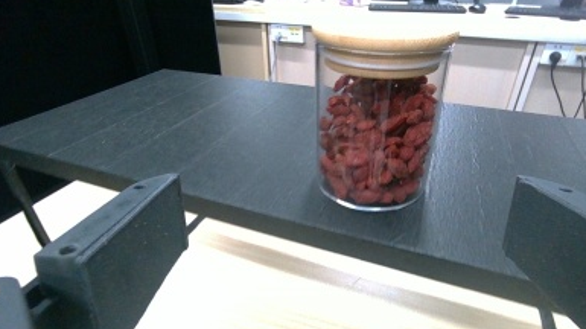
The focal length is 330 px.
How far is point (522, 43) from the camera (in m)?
1.420
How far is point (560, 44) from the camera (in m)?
1.365
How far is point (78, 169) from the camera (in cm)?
21.1
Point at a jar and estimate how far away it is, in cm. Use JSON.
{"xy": [381, 66], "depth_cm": 14.6}
